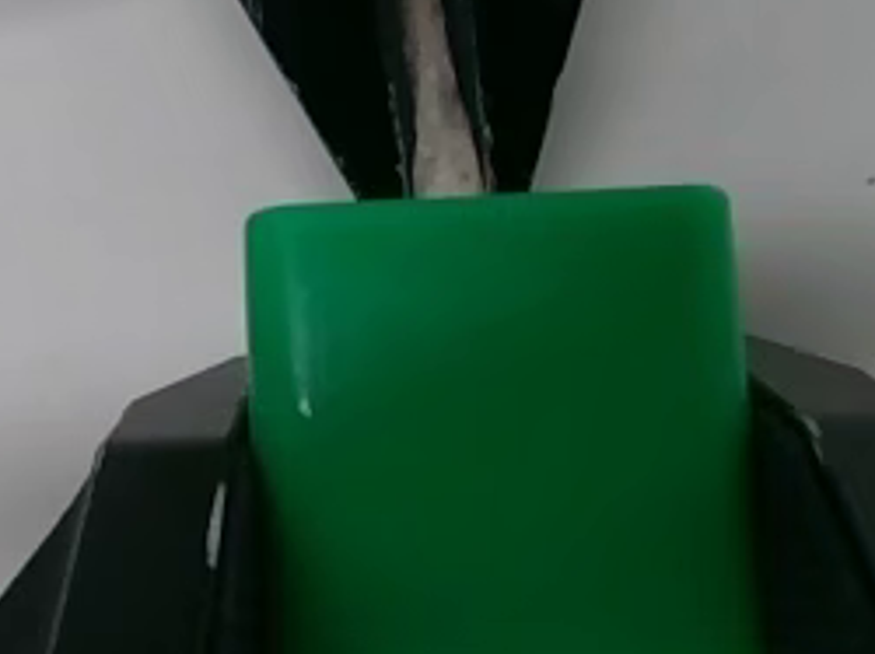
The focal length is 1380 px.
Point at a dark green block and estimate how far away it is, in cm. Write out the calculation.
Pixel: (505, 449)
Edges: (259, 463), (748, 441)
Apparent size = sqrt((748 - 259)**2 + (463 - 441)**2) = 489 px
Physical size ~ 2.8 cm
Distance from the camera = focal length * physical size / apparent size = 1380 * 2.8 / 489 = 7.9 cm
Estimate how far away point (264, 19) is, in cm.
8.9
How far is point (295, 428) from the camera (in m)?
0.08
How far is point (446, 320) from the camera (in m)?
0.08
